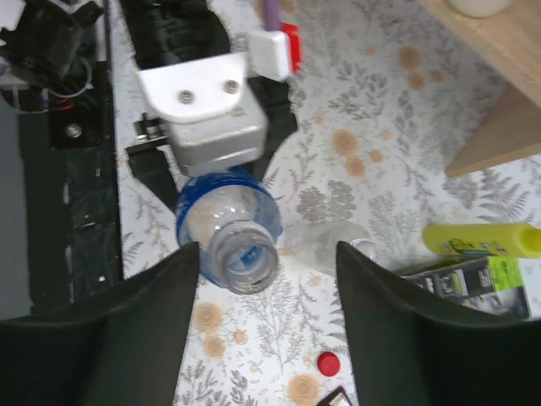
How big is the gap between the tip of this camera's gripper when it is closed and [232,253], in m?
0.018

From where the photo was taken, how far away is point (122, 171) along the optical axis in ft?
1.545

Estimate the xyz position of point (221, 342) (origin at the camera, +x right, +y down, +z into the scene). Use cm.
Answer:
(-7.0, 19.1, 46.4)

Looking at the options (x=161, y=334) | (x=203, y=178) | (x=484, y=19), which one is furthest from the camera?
(x=484, y=19)

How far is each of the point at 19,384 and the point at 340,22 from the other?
0.595 m

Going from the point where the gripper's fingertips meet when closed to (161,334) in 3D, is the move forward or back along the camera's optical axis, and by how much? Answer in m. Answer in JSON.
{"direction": "back", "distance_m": 0.050}

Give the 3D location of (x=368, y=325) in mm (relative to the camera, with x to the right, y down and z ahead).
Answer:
(29, 36, 99)

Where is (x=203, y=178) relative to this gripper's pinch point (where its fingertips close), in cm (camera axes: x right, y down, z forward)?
(-3.6, -3.4, 3.3)

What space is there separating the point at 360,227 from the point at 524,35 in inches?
9.33

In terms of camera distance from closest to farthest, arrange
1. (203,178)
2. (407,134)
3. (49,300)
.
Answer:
1. (203,178)
2. (49,300)
3. (407,134)

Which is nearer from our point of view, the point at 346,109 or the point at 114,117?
the point at 114,117

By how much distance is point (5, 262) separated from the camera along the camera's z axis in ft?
1.465

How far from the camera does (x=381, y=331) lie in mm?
87

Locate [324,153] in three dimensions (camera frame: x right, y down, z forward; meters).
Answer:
(0.081, -0.080, 0.504)

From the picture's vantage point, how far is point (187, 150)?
0.445ft

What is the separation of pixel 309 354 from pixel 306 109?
362mm

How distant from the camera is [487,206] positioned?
0.522 m

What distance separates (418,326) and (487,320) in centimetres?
1.3

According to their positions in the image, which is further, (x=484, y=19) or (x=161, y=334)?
(x=484, y=19)

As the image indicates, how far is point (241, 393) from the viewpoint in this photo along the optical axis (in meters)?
0.460

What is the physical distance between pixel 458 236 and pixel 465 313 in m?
0.408

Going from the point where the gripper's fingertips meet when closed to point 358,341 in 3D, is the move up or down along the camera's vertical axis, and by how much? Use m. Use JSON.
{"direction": "down", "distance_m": 0.026}

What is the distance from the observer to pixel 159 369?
97 millimetres

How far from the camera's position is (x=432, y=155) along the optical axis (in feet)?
1.709

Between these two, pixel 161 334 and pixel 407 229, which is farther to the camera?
pixel 407 229

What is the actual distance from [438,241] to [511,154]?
0.476 feet

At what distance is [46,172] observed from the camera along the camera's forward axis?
463 millimetres
